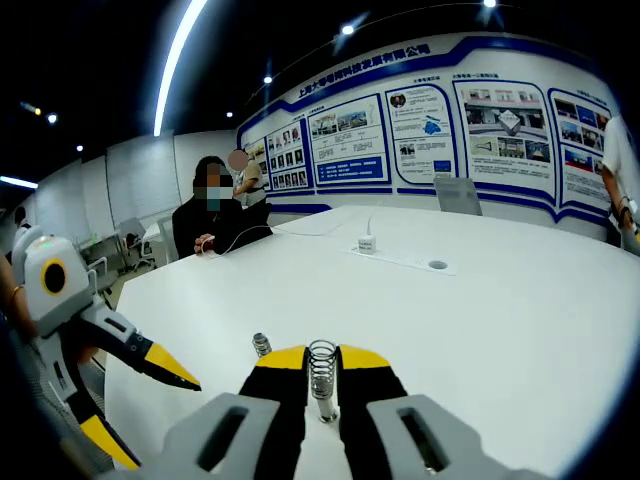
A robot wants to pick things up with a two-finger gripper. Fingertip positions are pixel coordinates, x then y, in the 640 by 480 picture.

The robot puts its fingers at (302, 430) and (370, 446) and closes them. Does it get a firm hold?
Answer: No

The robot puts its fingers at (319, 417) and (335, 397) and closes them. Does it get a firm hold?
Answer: Yes

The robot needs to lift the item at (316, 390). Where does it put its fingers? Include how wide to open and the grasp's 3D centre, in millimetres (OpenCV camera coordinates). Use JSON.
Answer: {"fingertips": [[295, 398], [356, 410]], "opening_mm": 50, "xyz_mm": [1, 122, 129]}

